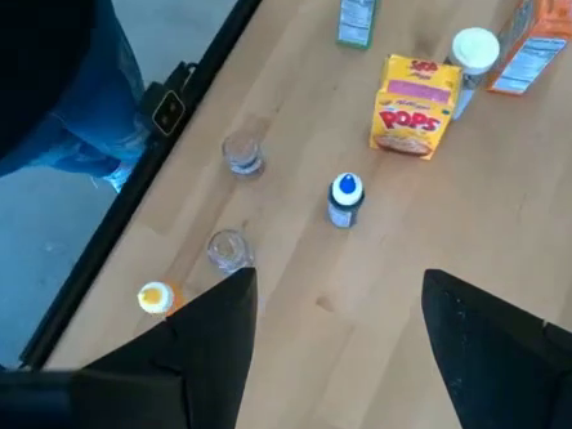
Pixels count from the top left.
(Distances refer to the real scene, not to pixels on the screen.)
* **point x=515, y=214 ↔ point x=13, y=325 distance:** 145.3 centimeters
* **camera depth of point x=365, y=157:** 48.6 centimeters
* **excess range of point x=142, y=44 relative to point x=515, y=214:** 111.7 centimeters
